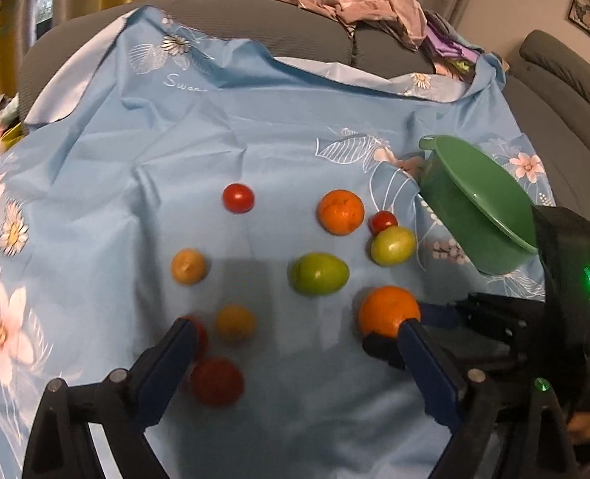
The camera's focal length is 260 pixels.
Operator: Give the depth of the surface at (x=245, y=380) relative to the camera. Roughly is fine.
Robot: about 147 mm
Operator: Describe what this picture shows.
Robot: Black robotic grippers reach over a blue floral cloth scattered with small round red, orange, yellow and green fruits or vegetables, with a green container at the right.
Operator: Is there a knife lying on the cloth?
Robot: No
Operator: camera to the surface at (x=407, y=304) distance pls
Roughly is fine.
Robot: about 164 mm
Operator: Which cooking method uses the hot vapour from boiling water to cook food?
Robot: Steaming
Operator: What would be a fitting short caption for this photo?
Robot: Robot gripper sorting small produce
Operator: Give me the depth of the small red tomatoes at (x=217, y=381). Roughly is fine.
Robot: about 125 mm
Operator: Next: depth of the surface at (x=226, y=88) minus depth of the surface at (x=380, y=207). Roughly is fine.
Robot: about 145 mm
